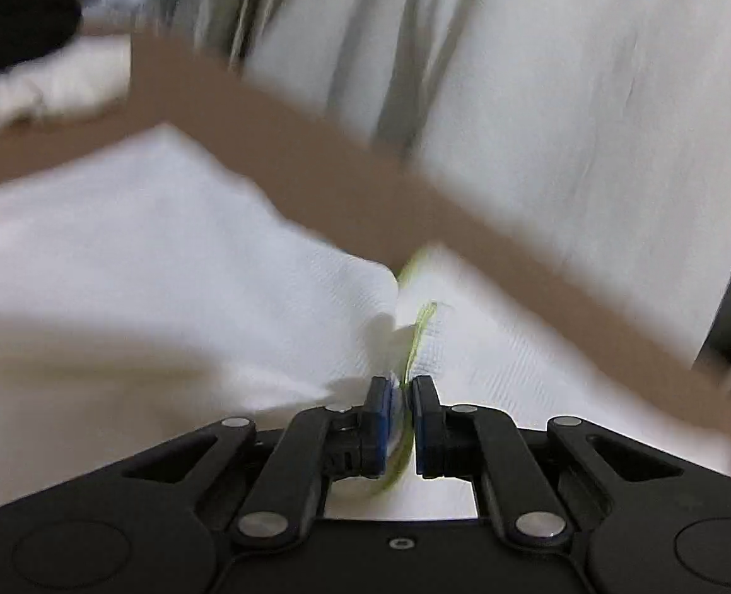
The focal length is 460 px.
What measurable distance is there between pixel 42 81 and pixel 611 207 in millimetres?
605

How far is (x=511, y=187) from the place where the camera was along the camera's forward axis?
55.3 centimetres

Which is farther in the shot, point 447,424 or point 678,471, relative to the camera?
point 447,424

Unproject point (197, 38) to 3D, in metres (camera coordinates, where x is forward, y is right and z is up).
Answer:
(0.950, -0.418, 0.616)

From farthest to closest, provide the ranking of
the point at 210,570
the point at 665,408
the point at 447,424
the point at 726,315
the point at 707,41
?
the point at 726,315
the point at 707,41
the point at 665,408
the point at 447,424
the point at 210,570

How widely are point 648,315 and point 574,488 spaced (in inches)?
21.99

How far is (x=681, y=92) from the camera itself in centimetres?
43.9

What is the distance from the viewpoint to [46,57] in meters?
0.26

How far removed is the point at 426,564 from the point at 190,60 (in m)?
0.52

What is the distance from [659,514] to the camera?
0.05 metres

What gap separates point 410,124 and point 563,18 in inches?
10.09

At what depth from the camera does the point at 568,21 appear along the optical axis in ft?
1.54

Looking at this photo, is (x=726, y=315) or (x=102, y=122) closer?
(x=102, y=122)

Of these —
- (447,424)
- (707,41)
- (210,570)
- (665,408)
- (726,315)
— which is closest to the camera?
(210,570)

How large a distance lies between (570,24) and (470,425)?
1.878 feet

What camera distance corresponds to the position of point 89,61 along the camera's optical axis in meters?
0.27

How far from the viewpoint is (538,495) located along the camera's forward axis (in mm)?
61

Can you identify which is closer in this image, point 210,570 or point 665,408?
point 210,570

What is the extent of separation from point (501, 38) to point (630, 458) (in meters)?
0.55

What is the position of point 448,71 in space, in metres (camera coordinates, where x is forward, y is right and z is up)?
(0.524, 0.100, 0.279)

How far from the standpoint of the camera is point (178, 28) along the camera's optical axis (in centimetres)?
93.0

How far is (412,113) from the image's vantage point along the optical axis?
0.61m

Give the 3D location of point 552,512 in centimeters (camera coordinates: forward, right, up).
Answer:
(5.7, 2.6, -3.0)
